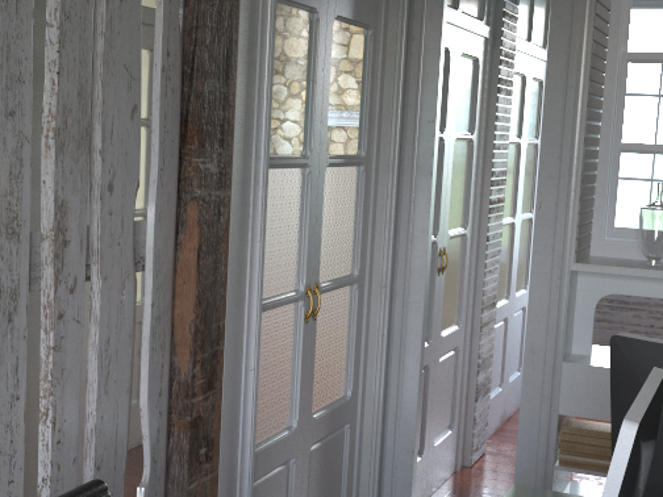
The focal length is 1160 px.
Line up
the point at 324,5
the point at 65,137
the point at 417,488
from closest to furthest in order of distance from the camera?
the point at 65,137 → the point at 324,5 → the point at 417,488

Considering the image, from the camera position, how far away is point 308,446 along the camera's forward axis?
3.75 meters

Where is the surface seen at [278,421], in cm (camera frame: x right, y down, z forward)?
(-16, 53, 353)

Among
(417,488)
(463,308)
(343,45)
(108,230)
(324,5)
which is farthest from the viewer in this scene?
(463,308)

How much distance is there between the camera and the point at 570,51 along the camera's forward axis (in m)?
4.01

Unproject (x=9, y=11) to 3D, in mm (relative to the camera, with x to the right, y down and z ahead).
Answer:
(-583, -430, 2095)

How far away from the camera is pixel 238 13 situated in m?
2.89

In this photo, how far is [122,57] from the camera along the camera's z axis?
2476 millimetres

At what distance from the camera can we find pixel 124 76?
8.16 feet

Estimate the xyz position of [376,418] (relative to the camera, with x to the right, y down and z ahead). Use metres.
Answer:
(0.16, 0.62, 4.22)

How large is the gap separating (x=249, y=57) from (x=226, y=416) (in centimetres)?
93

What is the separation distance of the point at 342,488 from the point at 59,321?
2.04m

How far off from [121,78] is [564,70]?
2.01 meters

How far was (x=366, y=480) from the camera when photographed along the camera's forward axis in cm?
425

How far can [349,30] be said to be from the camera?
381cm

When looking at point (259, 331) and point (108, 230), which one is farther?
point (259, 331)

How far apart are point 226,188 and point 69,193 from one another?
646 mm

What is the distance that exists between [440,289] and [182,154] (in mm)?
2513

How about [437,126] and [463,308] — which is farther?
[463,308]

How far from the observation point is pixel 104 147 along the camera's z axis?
2.44 meters

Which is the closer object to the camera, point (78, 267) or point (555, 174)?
point (78, 267)

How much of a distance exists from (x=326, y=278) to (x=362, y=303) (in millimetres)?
355

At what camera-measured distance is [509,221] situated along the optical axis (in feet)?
20.9
